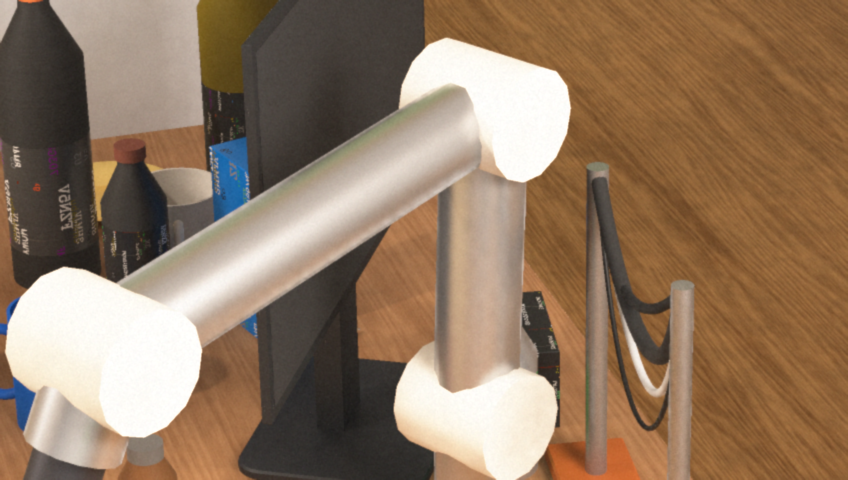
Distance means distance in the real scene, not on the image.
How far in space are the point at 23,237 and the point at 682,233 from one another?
1.892m

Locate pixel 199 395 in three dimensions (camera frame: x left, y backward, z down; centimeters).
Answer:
(20.6, -245.0, 14.3)

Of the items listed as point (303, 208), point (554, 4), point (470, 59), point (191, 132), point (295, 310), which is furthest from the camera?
point (554, 4)

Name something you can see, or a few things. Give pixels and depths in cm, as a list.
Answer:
- monitor [292,123]: 208.5 cm

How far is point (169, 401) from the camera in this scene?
175.6 cm

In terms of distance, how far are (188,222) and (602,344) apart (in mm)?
535

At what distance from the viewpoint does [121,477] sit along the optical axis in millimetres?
2162

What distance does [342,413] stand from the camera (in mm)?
2356

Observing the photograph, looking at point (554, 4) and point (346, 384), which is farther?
point (554, 4)

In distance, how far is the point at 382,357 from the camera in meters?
2.509

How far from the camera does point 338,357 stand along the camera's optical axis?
7.652 feet

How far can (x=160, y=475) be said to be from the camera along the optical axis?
2154 mm

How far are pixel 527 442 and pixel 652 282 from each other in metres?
2.099

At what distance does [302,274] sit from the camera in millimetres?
1855

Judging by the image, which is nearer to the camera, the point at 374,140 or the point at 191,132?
the point at 374,140

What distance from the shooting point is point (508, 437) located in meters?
2.080

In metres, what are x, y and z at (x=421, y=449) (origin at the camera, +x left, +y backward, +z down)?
(0.002, -2.331, 0.183)

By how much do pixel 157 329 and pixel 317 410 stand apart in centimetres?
64.4
